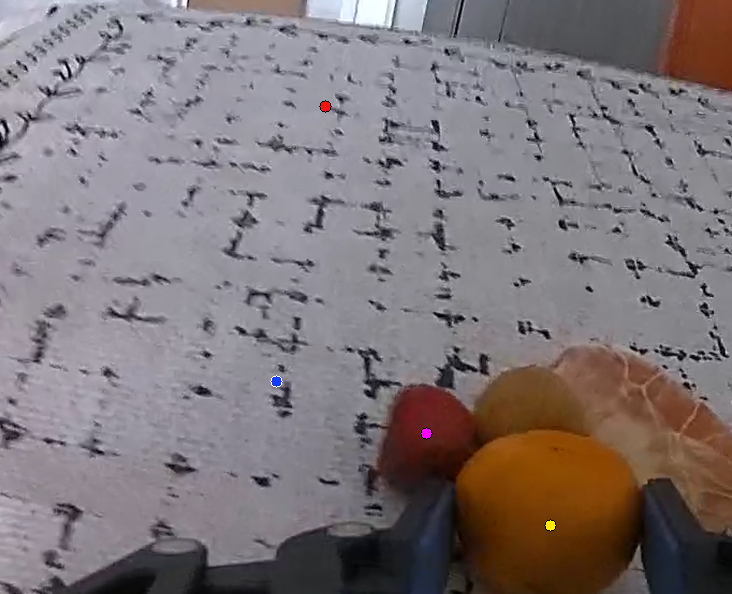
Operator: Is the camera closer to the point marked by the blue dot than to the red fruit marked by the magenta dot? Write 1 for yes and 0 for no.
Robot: 0
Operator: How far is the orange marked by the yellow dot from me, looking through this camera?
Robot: 0.132m.
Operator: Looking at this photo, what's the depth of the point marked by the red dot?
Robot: 0.348m.
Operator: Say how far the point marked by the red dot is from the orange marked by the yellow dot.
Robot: 0.254m.
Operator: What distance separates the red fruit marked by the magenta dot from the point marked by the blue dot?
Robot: 0.048m.
